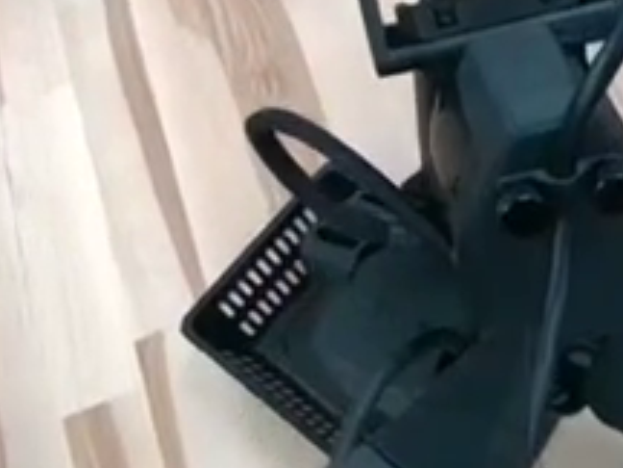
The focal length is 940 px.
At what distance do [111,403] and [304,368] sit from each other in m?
0.099

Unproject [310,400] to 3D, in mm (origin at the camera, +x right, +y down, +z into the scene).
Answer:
(2, 84, 492)

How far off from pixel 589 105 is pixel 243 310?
301mm

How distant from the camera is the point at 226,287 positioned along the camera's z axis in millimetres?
482

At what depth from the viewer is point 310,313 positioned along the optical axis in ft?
1.678

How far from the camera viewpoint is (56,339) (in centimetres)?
54.1

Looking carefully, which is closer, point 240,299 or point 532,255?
point 532,255

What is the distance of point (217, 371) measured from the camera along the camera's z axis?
1.686 feet

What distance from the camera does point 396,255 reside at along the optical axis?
1.121ft

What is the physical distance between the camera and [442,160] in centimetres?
26.4

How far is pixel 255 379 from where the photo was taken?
0.460m

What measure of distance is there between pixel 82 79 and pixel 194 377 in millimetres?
205

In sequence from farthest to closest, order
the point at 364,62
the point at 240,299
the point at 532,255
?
the point at 364,62 > the point at 240,299 > the point at 532,255

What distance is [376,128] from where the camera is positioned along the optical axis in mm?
550

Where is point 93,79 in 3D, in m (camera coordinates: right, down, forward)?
(-0.125, -0.093, 0.606)

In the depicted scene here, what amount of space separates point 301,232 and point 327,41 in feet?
0.478

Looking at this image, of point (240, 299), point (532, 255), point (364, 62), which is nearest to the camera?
point (532, 255)

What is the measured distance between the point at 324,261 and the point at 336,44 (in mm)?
217

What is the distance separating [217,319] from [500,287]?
258mm

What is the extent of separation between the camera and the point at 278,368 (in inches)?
19.85

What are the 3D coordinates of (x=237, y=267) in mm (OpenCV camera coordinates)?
(-32, 16, 479)
